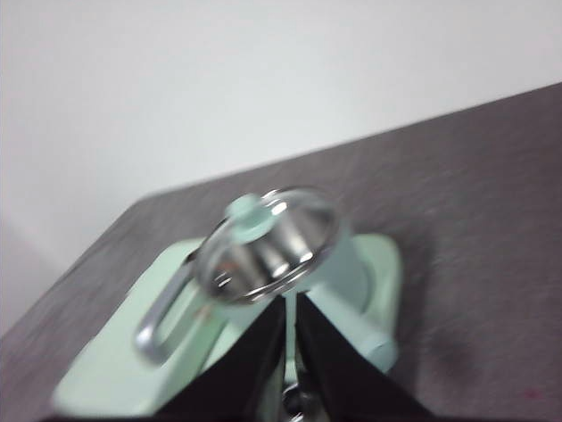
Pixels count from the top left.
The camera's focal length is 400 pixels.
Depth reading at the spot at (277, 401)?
Maybe 10.3 centimetres.
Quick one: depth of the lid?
Roughly 40.1 centimetres.
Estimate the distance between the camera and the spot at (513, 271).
The camera is 40.1 centimetres from the spot at (513, 271).
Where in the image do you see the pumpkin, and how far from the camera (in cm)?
I don't see any pumpkin in this image.
